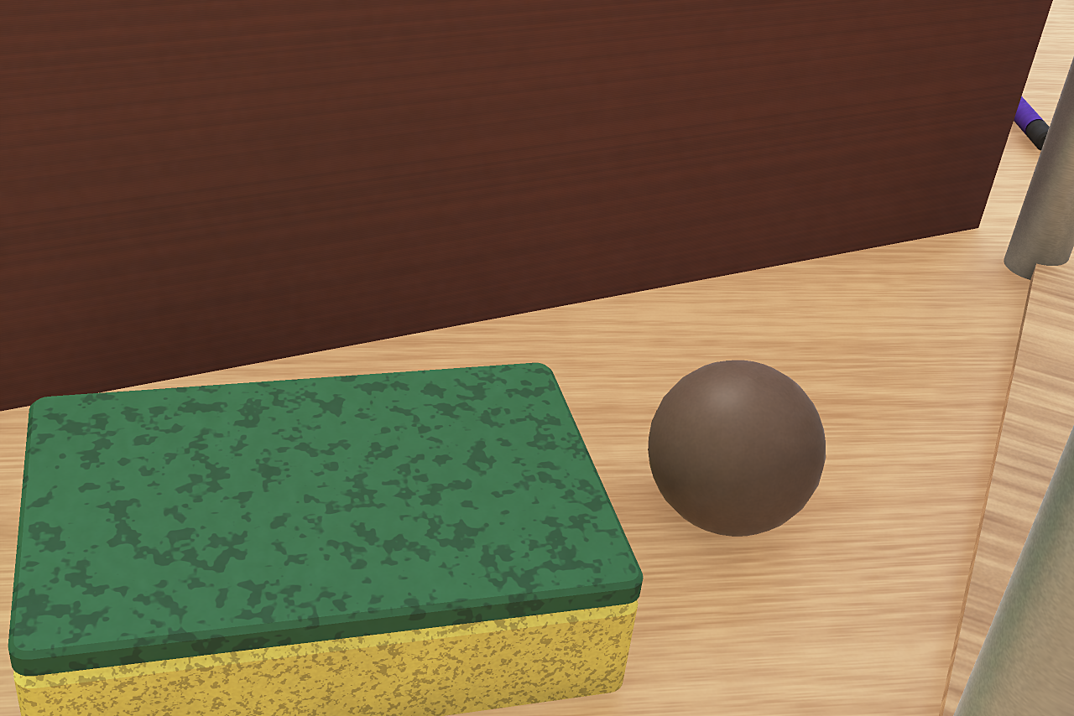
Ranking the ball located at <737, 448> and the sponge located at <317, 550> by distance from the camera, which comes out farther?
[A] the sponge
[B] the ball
B
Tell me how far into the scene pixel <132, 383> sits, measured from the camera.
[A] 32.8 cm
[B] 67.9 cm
A
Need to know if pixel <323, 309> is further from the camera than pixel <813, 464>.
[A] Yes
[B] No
A
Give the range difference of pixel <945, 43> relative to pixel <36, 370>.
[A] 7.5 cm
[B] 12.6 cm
A
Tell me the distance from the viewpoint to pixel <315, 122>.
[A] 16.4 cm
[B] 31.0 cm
B
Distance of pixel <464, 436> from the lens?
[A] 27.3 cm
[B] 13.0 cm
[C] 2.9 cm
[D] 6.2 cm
A
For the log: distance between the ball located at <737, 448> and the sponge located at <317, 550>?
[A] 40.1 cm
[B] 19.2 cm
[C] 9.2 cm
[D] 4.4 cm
C
